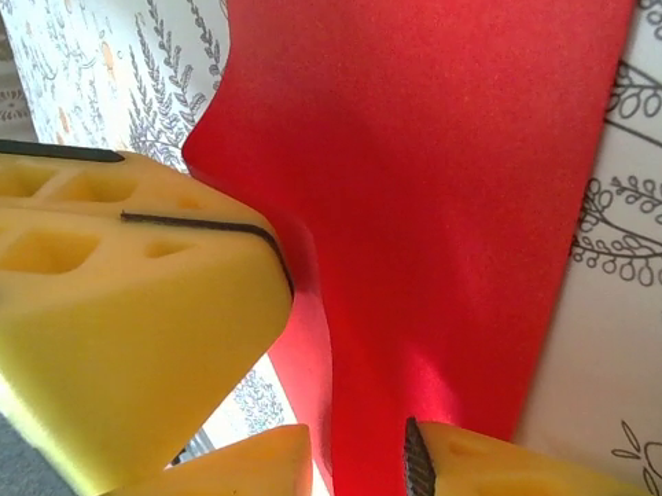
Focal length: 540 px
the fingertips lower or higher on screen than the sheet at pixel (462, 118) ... lower
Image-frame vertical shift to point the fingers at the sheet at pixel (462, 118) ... up
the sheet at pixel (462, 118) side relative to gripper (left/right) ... right
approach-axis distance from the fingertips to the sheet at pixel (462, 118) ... 0.6 centimetres
